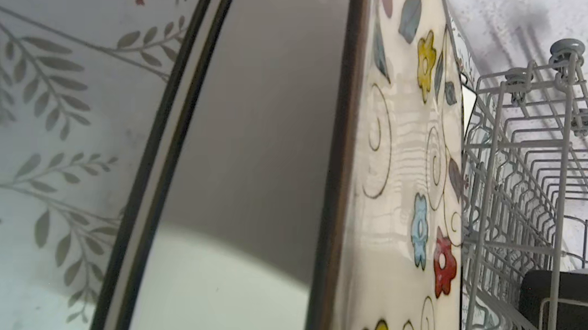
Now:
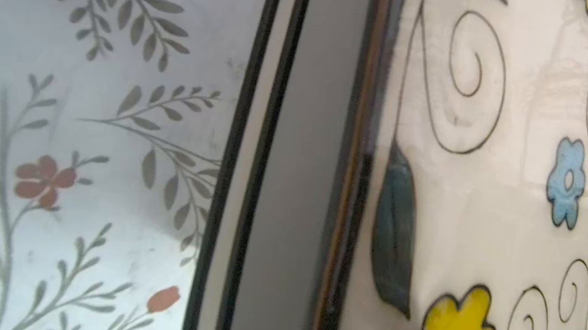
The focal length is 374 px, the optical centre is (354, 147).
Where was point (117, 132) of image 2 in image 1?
[12, 195]
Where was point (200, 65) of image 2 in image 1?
[100, 135]
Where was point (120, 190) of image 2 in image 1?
[9, 251]
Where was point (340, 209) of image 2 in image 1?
moved
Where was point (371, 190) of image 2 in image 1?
moved
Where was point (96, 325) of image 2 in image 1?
out of view
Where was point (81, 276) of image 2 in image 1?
out of view
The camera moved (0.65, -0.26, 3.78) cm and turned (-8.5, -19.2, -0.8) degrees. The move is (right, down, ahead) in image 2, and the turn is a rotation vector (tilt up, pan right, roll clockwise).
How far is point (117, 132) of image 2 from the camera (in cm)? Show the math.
Match in image 1: (12, 195)
Lens distortion: small
Corrected for the turn = (12, 195) rotated by (8.5, 19.2, 0.8) degrees = (195, 132)
Parallax in x = 195 - 117 = 78 px
Pixels from centre = 195 - 354 = -159 px
Depth = (focal length × move right - pixels from centre × move ahead) / parallax = (374 × 0.65 - (-159) × 3.78) / 78 = (243.1 - (-601.02)) / 78 = 844.12 / 78 = 10.8 cm
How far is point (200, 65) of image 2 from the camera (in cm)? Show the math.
Match in image 1: (100, 135)
Lens distortion: small
Corrected for the turn = (100, 135) rotated by (8.5, 19.2, 0.8) degrees = (252, 82)
Parallax in x = 252 - 200 = 52 px
Pixels from centre = 252 - 354 = -102 px
Depth = (focal length × move right - pixels from centre × move ahead) / parallax = (374 × 0.65 - (-102) × 3.78) / 52 = (243.1 - (-385.56)) / 52 = 628.66 / 52 = 12.1 cm
